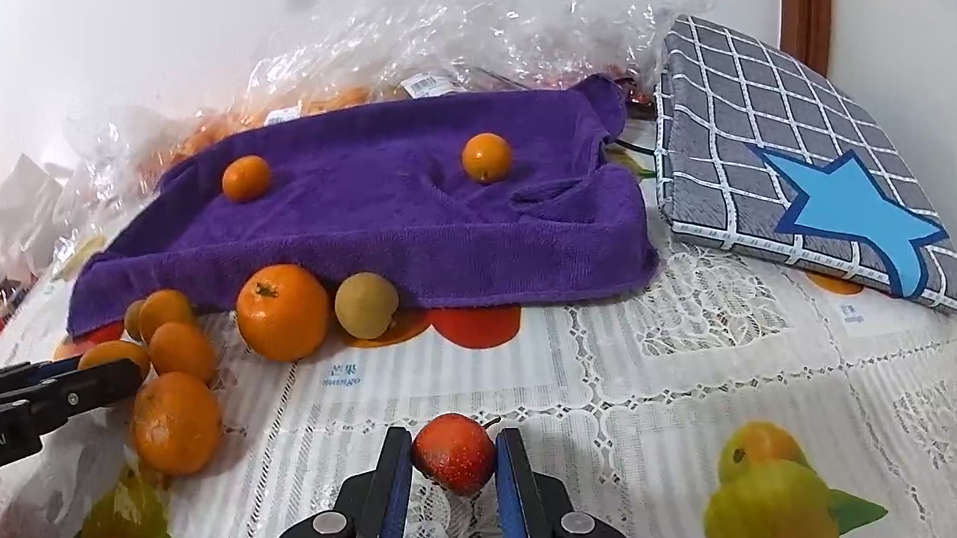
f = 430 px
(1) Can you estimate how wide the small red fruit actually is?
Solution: Approximately 2.1 centimeters.
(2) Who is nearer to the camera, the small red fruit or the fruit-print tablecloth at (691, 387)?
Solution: The small red fruit.
